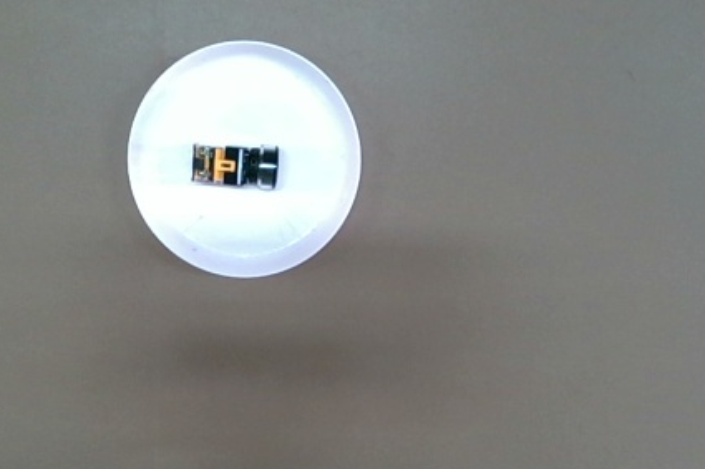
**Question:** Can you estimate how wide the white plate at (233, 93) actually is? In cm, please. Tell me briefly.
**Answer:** Edge to edge, the white plate at (233, 93) spans 18cm.

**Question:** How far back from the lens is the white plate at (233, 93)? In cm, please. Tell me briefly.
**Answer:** Relative to the camera, the white plate at (233, 93) sits at a depth of 51cm.

